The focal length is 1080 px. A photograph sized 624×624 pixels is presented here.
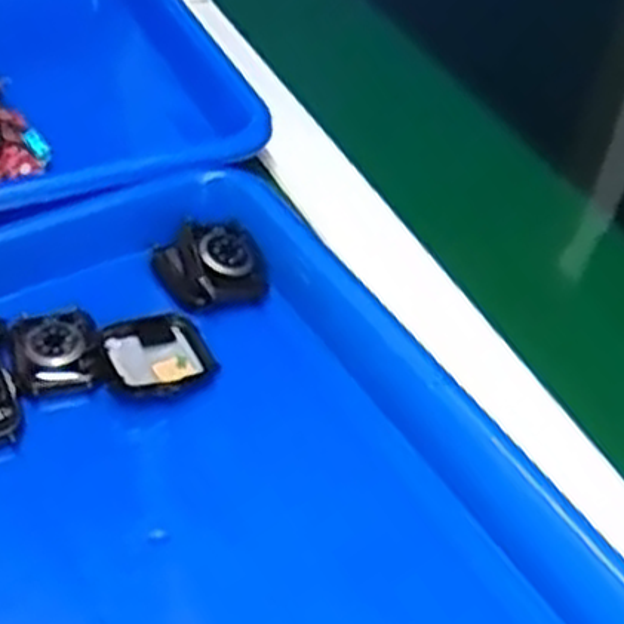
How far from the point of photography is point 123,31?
26.95 inches

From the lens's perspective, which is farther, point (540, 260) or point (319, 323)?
point (540, 260)

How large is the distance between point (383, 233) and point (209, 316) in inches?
4.50

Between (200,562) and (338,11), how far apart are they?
1.804ft

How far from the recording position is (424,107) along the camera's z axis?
0.93 m

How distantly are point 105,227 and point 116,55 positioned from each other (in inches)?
9.43

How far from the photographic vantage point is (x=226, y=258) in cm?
47.2

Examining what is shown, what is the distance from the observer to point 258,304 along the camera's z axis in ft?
1.55

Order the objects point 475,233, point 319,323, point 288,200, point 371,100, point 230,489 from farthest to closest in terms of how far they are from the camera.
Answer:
point 475,233, point 371,100, point 288,200, point 319,323, point 230,489

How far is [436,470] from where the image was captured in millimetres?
429

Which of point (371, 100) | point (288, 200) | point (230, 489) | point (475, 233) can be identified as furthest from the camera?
point (475, 233)

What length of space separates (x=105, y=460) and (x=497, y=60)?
23.94 inches

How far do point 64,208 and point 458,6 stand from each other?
1.589 ft

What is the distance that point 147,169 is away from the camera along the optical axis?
49.1 cm

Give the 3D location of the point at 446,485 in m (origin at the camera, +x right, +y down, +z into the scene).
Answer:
(0.051, 0.067, 0.424)

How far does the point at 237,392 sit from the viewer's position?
439 mm

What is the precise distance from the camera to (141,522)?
0.39 meters

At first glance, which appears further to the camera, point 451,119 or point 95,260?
point 451,119

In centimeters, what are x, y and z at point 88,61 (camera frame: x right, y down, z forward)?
(-14.1, -15.8, 67.7)

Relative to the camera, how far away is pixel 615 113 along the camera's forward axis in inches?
37.86

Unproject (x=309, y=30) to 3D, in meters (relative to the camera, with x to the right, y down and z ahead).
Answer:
(-0.004, -0.211, 0.832)

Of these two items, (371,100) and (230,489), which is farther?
(371,100)
